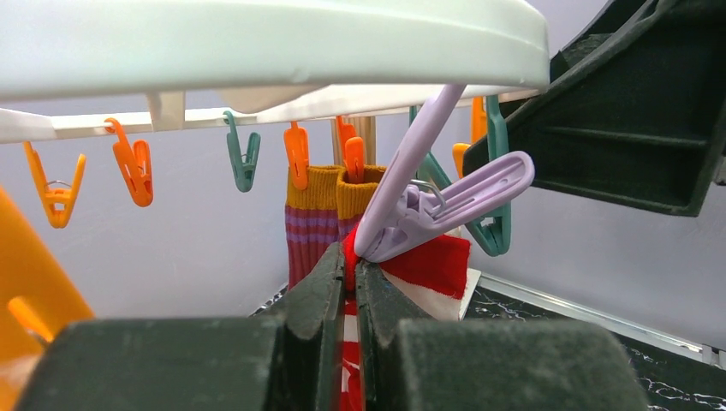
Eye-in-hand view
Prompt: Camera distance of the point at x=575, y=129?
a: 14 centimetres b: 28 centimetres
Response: a

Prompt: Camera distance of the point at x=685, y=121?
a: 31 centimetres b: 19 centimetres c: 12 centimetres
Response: c

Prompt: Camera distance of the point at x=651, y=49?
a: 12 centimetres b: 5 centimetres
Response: a

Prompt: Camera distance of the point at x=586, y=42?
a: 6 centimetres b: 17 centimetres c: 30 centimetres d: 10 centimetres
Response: b

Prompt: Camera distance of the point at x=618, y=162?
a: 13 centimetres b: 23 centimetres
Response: a

